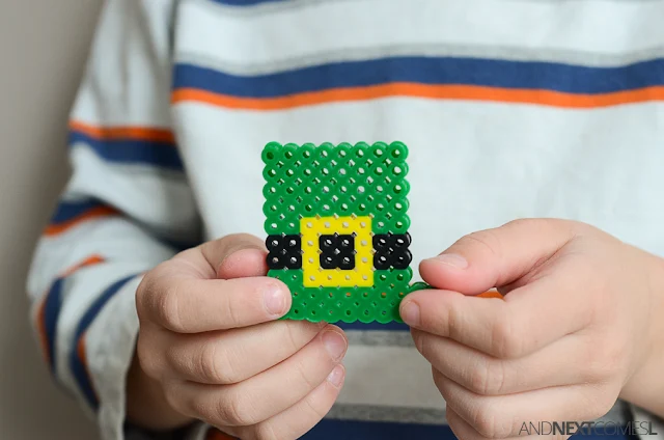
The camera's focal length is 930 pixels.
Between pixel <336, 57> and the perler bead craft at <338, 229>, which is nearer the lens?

perler bead craft at <338, 229>

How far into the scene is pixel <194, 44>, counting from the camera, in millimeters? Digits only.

375

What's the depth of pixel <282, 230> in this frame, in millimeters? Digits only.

260

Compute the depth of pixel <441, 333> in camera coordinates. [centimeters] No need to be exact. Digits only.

25

